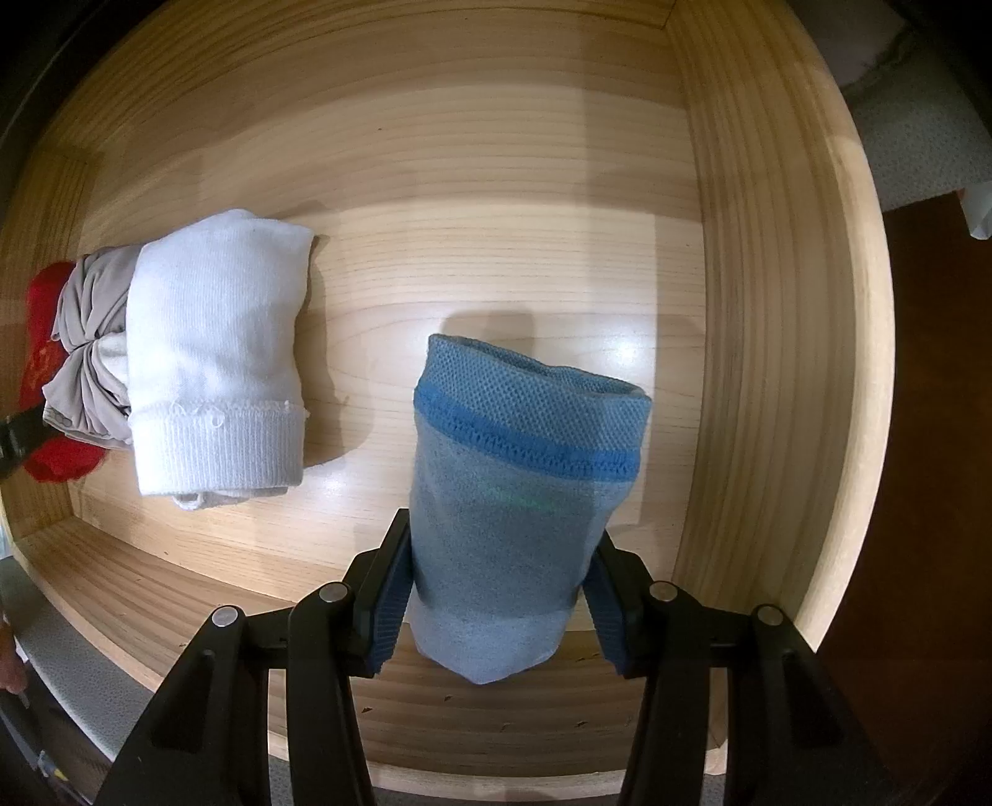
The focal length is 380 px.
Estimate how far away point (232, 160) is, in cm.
11.1
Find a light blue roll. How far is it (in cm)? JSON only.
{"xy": [515, 496], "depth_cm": 7.6}
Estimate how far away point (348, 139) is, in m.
0.112
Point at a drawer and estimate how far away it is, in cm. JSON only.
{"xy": [496, 168], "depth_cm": 11.7}
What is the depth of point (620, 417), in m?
0.071
